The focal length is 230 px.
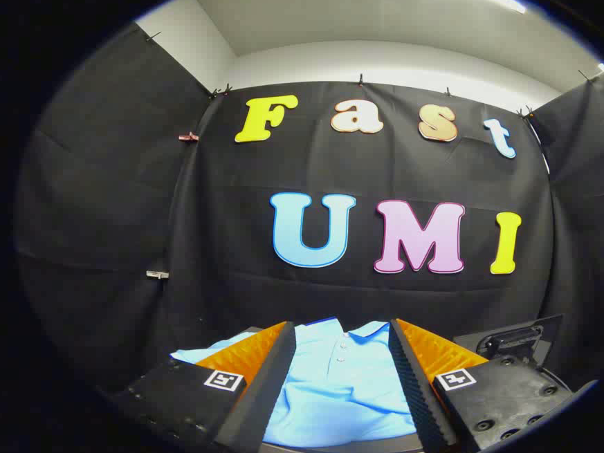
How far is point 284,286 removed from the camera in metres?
0.860

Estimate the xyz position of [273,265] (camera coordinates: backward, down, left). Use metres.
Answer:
(-0.880, 0.173, 0.115)

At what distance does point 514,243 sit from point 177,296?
5.102 ft

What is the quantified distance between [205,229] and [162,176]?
361 millimetres

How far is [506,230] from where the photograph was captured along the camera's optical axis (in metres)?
0.685

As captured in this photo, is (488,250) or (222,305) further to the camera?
(222,305)

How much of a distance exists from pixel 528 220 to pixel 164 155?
5.699 feet

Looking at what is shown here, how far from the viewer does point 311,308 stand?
827 mm

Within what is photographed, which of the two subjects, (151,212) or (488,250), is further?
(151,212)

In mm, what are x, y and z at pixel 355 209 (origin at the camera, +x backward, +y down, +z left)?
(-852, -74, -203)

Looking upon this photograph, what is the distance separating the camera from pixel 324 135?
36.24 inches

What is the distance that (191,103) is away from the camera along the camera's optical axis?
92.4 cm

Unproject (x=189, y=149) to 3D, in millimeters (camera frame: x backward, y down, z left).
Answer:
(-1008, -447, 598)

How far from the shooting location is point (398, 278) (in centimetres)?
77.8

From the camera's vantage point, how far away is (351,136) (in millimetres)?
898

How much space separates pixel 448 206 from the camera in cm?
76.7

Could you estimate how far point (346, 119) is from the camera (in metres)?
0.913

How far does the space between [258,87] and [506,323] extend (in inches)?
74.07

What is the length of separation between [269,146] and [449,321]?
45.47 inches

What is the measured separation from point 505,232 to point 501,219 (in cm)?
6.6
